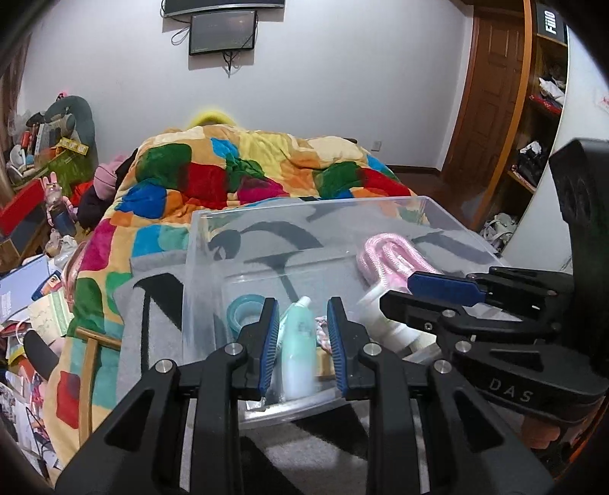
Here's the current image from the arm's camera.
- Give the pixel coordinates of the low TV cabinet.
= not in this picture
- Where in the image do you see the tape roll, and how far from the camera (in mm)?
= [244, 310], 178 mm
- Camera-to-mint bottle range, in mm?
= 116
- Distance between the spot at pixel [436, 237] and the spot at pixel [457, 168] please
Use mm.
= 2267
